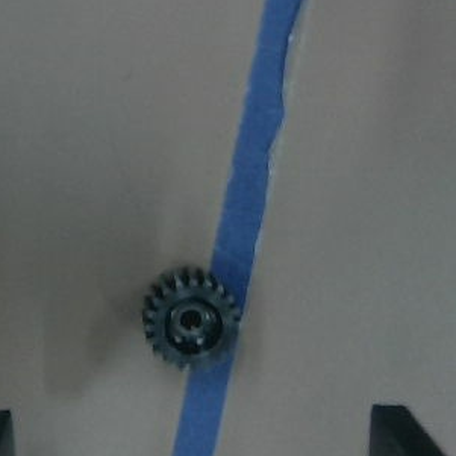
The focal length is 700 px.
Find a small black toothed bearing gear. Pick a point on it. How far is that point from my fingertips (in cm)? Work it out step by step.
Where the fingertips would meet: pixel (188, 433), depth ≈ 16.0 cm
Small black toothed bearing gear: pixel (193, 315), depth ≈ 16.8 cm
Ahead = object depth - fingertip depth = 16.8 - 16.0 = 0.8 cm
Right of the fingertips ≈ 0.2 cm
Down from the fingertips ≈ -2.5 cm
Straight-line distance = √(ahead² + right² + down²) = √(0.8² + 0.2² + (-2.5)²) = 2.6 cm
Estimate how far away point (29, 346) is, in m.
0.172
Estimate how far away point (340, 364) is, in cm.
17.5
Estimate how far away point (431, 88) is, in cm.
16.7
